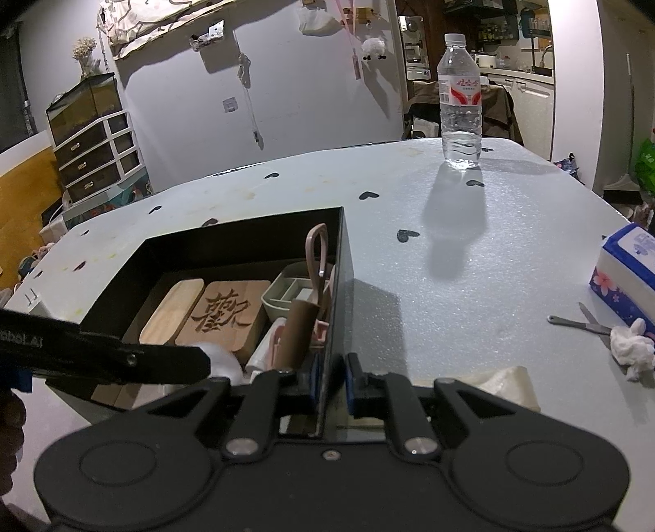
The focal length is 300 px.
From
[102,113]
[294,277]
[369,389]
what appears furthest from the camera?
[102,113]

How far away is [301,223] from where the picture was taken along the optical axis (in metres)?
0.231

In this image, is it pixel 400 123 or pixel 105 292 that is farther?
pixel 400 123

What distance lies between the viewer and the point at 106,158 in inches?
33.40

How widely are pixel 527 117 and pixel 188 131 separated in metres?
1.998

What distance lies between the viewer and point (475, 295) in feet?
0.730

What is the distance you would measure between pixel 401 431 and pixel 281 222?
199 millimetres

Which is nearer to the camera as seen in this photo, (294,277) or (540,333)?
(540,333)

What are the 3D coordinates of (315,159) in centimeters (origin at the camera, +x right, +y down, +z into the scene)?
(-3.5, -23.7, 54.8)

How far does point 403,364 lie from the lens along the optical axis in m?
0.188

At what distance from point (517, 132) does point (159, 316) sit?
1299mm

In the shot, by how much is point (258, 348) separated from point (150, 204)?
54.7 cm

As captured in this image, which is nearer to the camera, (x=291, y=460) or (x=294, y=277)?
(x=291, y=460)

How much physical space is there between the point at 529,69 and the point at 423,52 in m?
1.149

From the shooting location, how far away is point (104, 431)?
1.89 inches

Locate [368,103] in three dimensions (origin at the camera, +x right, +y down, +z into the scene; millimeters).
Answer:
(130, -675, 996)

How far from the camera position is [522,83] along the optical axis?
1410 millimetres

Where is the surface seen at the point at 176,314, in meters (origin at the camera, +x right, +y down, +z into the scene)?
(-0.127, 0.025, 0.222)

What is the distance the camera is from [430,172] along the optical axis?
42.5 cm

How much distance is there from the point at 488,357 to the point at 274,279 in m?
0.173

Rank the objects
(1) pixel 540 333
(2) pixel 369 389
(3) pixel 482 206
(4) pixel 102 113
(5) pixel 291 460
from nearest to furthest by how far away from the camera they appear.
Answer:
(5) pixel 291 460 → (2) pixel 369 389 → (1) pixel 540 333 → (3) pixel 482 206 → (4) pixel 102 113

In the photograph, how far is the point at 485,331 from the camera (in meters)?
0.195

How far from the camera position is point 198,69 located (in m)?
0.861
